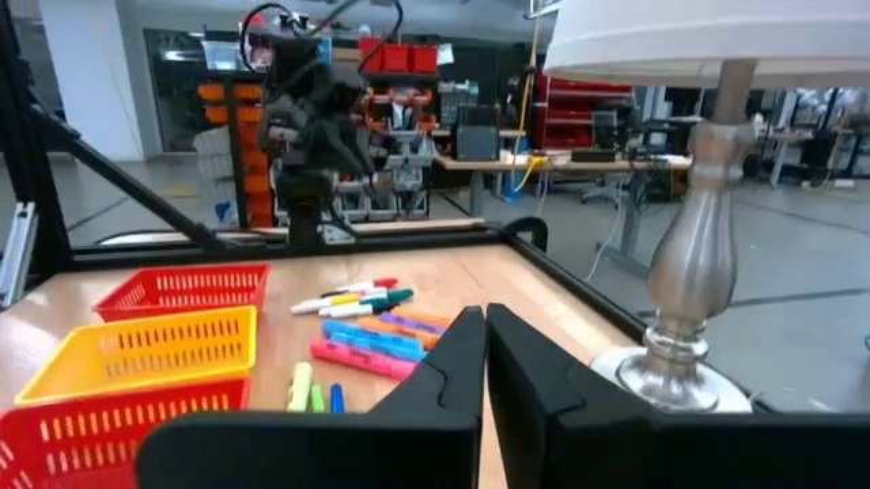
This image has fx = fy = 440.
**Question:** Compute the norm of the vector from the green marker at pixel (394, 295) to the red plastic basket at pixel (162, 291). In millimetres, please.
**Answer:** 281 millimetres

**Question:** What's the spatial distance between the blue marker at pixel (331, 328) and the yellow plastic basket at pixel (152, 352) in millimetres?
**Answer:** 167 millimetres

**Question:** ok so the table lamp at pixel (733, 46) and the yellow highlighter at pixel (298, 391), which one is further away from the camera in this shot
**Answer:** the yellow highlighter

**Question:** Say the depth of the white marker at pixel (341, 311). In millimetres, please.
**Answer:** 537 millimetres

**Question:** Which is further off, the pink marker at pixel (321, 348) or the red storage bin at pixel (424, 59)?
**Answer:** the red storage bin

